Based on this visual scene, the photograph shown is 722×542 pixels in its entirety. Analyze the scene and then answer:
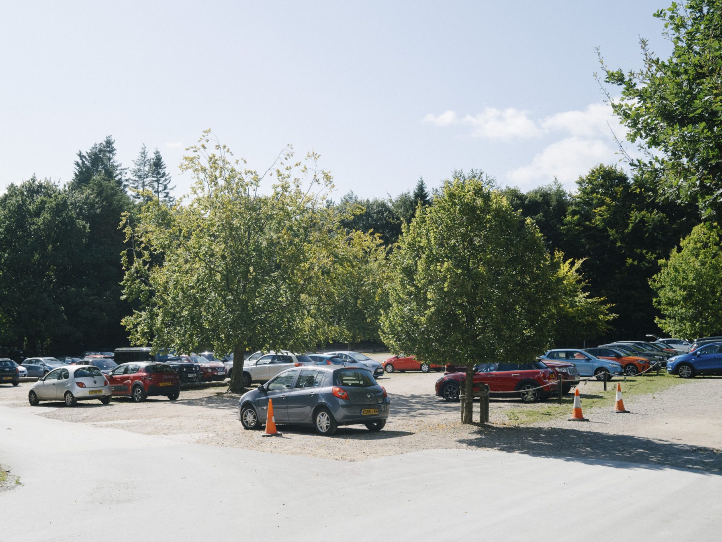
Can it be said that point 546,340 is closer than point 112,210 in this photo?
Yes

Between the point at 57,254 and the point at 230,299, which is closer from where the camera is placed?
the point at 230,299

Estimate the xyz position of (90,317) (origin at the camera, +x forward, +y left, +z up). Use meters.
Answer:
(55.81, 23.56, -4.00)

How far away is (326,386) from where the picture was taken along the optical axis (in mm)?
16405

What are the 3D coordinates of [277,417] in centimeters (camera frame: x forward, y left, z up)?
(1708, 219, -379)

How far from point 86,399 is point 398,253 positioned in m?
16.5

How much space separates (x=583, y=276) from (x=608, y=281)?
204 cm

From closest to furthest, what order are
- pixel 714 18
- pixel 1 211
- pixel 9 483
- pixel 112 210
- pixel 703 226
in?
pixel 714 18
pixel 9 483
pixel 703 226
pixel 1 211
pixel 112 210

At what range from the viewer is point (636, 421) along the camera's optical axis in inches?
738

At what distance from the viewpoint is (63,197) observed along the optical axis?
57.8 m

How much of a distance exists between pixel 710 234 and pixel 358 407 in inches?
1416

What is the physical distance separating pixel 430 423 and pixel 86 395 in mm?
14379

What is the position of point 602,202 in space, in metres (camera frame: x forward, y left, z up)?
(60.48, -21.55, 6.20)

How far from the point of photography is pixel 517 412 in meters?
20.8

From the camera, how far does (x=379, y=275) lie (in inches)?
2149

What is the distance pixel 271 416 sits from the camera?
1632 centimetres

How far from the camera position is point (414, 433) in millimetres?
16720

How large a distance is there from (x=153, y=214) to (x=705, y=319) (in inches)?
1316

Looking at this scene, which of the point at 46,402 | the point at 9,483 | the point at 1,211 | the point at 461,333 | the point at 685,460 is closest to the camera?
the point at 9,483

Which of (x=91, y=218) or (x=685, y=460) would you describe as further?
(x=91, y=218)

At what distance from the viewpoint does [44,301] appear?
173ft

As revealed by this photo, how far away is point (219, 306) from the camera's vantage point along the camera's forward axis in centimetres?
2774

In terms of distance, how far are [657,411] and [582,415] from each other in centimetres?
313
